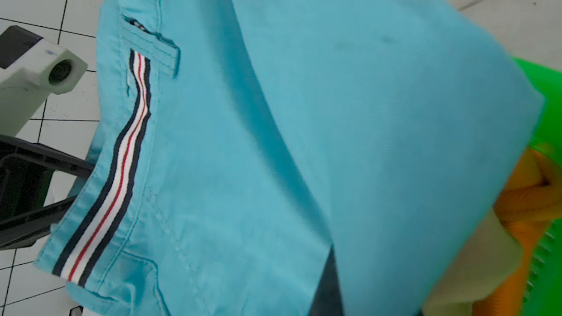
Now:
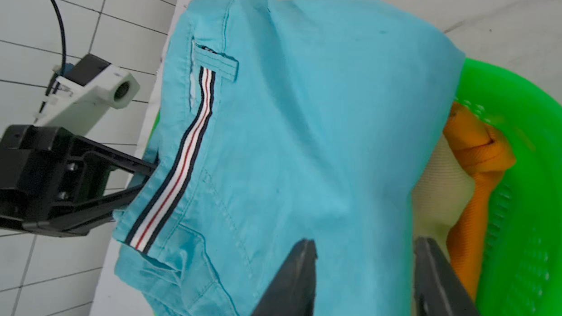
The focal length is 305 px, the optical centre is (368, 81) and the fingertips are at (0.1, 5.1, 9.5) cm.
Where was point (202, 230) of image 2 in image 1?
[154, 257]
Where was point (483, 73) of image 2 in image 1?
[544, 84]
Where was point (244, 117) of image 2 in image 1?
[192, 127]
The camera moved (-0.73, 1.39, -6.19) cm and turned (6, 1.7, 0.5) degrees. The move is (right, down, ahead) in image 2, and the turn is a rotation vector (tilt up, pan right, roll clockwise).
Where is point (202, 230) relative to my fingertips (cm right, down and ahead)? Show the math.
In image 1: (154, 257)
Lens distortion: small
Corrected for the turn = (154, 257) rotated by (-6, -1.7, -0.5) degrees = (126, 309)
Shift in y = 309 - 230 = 79 px
Pixels from centre = 309 - 81 = 228 px
Depth = (focal length · move down - pixels from centre · move ahead) / shift = (305 · 1.39 - 228 · (-6.19)) / 79 = (423.95 - (-1411.32)) / 79 = 1835.27 / 79 = 23.2 cm
Right of the camera ≈ -12.6 cm
Down from the camera ≈ 10.5 cm
Offset = (right, down, depth) - fingertips = (-12.6, 10.5, 23.2) - (0.1, 5.1, 9.5) = (-12.7, 5.4, 13.7) cm
Between the fingers? no
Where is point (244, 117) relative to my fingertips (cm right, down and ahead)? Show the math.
In image 1: (192, 127)
Lens distortion: small
Corrected for the turn = (192, 127) rotated by (-6, -1.7, -0.5) degrees = (176, 163)
Shift in x = 176 - 244 = -68 px
Pixels from centre = 176 - 368 = -192 px
Depth = (focal length · move right - pixels from centre · move ahead) / shift = (305 · (-0.73) - (-192) · (-6.19)) / (-68) = (-222.65 - 1188.48) / (-68) = -1411.13 / (-68) = 20.8 cm
Right of the camera ≈ -8.5 cm
Down from the camera ≈ 2.2 cm
Offset = (right, down, depth) - fingertips = (-8.5, 2.2, 20.8) - (0.1, 5.1, 9.5) = (-8.6, -2.9, 11.3) cm
Between the fingers? no
